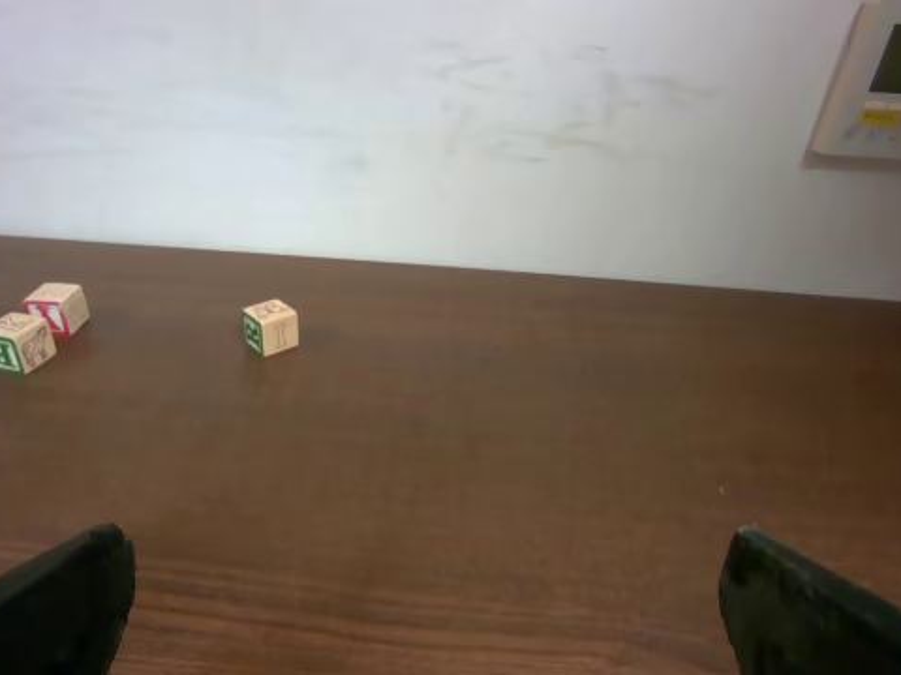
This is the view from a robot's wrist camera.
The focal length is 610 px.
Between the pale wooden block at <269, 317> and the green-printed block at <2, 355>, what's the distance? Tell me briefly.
roughly 18.1 centimeters
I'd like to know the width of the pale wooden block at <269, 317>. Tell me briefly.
About 3.9 centimeters, judging by the image.
